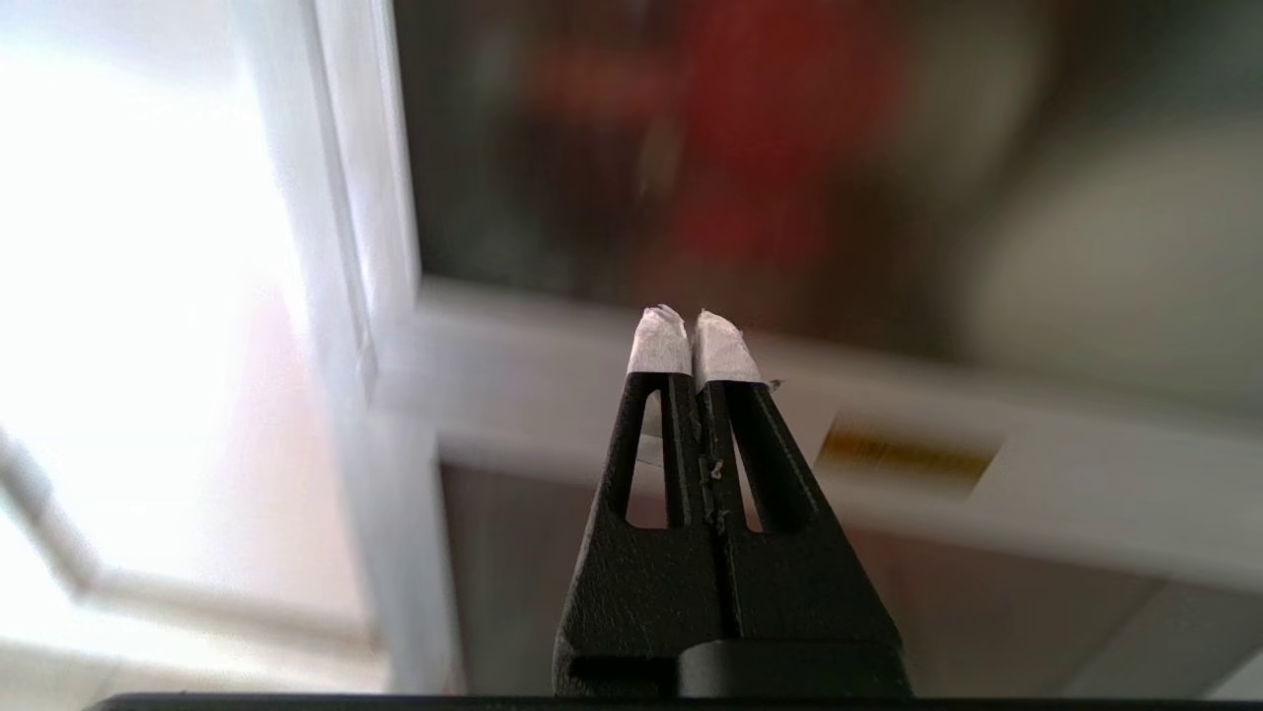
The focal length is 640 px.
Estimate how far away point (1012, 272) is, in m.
0.30
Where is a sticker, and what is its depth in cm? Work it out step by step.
Pixel: (865, 447)
Edges: (823, 441), (990, 464)
Apparent size = √((990 - 823)² + (464 - 441)²) = 169 px
Actual size ≈ 9.7 cm
Distance from the camera = focal length × actual size / apparent size = 640 × 9.7 / 169 = 36.7 cm
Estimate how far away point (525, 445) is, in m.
0.39
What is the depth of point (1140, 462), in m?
0.36
